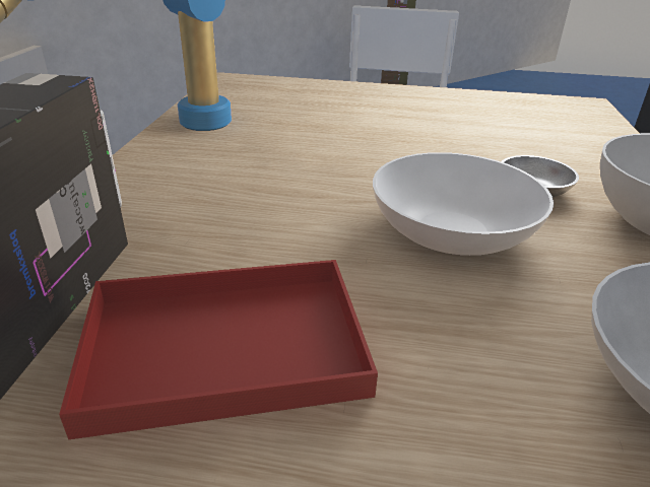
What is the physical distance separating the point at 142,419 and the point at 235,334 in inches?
4.04

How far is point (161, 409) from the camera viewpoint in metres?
0.347

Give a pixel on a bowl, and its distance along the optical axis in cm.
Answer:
(461, 202), 61.9 cm

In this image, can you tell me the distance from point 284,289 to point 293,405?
0.132 m

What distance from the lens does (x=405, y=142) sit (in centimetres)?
79.3

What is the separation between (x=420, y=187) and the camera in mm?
623

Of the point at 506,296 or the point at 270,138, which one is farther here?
the point at 270,138

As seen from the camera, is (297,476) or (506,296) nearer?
(297,476)

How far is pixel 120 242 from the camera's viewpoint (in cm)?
52.4

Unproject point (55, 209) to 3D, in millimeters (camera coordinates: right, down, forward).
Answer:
(-211, -27, 414)

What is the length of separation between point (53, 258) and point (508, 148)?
626 millimetres

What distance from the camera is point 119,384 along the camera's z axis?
0.383 m

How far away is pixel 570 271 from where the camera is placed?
20.55 inches

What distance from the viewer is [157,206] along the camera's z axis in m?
0.610

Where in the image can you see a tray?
[215,348]

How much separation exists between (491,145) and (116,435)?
0.647 metres

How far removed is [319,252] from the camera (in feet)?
1.769

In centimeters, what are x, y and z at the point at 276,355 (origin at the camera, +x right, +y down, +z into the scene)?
(-3.7, 8.7, 41.1)

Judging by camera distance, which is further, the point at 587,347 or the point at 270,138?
the point at 270,138
